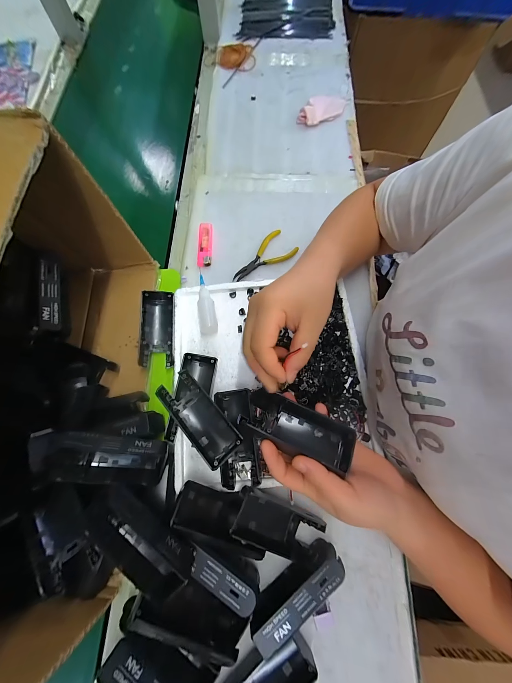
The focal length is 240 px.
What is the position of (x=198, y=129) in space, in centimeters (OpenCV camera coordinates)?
(-11.7, -43.0, 49.2)

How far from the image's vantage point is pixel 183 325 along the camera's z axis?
13.77 inches

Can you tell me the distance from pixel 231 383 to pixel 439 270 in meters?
0.256

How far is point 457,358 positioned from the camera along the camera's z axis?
19.7 centimetres

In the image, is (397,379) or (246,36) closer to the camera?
(397,379)

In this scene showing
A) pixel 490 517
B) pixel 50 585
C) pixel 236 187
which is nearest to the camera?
pixel 490 517

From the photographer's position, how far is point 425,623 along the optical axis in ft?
1.743

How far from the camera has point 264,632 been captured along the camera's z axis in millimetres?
229

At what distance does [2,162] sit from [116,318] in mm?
214

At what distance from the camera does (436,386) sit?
205mm

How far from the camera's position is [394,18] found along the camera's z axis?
68.5cm

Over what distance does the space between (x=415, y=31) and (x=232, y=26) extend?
1.878 feet

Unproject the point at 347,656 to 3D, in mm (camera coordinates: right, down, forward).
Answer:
(97, 332, 256)

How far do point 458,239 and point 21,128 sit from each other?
1.210ft

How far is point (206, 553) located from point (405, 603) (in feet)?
0.756

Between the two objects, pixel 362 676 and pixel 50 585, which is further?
pixel 362 676

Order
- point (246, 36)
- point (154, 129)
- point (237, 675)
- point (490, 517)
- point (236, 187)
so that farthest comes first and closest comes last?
point (154, 129) > point (246, 36) > point (236, 187) > point (237, 675) > point (490, 517)

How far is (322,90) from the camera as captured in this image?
0.530 metres

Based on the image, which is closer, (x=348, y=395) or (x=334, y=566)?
(x=334, y=566)

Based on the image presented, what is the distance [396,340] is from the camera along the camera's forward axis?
237 millimetres

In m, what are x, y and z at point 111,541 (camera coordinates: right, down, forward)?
(-0.139, 0.192, 0.233)

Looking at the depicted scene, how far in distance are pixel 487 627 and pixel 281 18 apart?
109.2cm

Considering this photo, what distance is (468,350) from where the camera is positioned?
193mm
